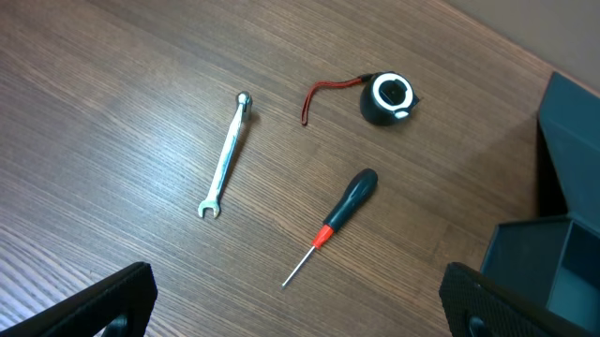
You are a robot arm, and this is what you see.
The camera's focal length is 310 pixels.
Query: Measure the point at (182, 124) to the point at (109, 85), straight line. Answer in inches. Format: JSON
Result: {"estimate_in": 3.4}
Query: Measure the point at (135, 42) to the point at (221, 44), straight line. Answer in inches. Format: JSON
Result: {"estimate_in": 3.7}
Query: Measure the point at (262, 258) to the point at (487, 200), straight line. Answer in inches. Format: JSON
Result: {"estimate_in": 10.2}
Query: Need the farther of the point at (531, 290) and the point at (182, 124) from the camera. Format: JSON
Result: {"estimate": "point at (182, 124)"}
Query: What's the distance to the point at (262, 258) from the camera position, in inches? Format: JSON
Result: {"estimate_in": 11.5}
